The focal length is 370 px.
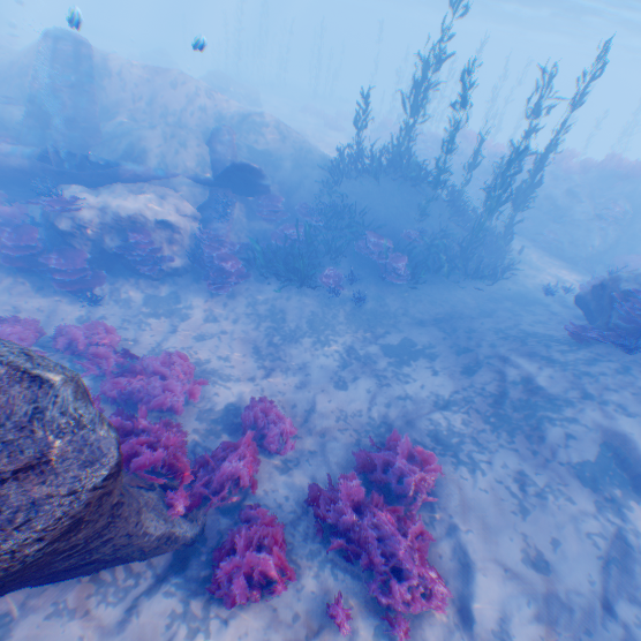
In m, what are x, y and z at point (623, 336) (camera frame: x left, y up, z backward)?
(-7.08, -0.37, -8.27)

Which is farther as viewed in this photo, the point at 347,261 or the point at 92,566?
the point at 347,261

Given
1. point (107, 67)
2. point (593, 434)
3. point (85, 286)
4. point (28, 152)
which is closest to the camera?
point (593, 434)

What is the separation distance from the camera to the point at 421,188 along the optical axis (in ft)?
47.4

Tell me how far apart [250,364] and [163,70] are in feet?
51.3

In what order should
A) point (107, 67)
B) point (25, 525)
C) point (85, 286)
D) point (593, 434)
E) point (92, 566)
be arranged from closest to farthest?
1. point (25, 525)
2. point (92, 566)
3. point (593, 434)
4. point (85, 286)
5. point (107, 67)

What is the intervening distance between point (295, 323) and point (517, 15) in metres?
52.0

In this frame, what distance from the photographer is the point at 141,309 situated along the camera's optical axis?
11680mm

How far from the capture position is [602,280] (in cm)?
1025

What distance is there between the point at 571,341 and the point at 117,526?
1045 centimetres

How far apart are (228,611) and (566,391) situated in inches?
306

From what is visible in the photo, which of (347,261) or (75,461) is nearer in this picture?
(75,461)

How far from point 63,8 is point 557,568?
112720 millimetres

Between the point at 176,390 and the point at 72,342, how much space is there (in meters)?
3.36

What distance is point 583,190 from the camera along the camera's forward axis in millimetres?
19332

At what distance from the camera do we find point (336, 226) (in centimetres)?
1452

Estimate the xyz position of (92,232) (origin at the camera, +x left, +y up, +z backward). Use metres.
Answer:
(6.81, 2.63, -11.58)

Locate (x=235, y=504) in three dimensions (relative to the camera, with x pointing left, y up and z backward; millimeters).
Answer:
(1422, -3139, -6215)

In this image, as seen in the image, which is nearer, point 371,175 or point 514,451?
point 514,451

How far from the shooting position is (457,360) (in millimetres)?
9933

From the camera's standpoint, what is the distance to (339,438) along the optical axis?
810cm

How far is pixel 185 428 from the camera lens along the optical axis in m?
7.69

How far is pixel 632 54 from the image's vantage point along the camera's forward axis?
46358 mm
